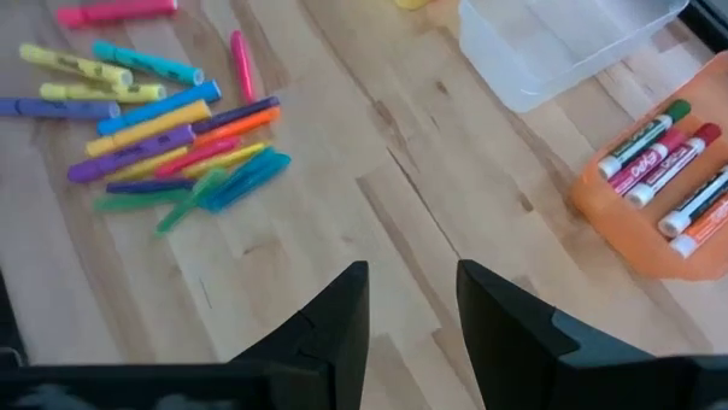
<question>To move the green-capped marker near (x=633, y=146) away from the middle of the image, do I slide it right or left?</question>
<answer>right</answer>
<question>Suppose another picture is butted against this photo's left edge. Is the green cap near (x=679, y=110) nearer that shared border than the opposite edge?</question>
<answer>no</answer>
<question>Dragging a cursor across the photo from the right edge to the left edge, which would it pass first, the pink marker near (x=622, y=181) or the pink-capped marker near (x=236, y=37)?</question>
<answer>the pink marker</answer>
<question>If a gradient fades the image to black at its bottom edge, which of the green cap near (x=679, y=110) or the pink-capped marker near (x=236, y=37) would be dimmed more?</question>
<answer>the green cap</answer>
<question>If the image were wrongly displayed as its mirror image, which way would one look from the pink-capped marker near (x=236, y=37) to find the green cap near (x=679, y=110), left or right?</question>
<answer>left</answer>
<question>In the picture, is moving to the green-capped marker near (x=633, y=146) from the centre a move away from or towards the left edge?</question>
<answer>away from</answer>
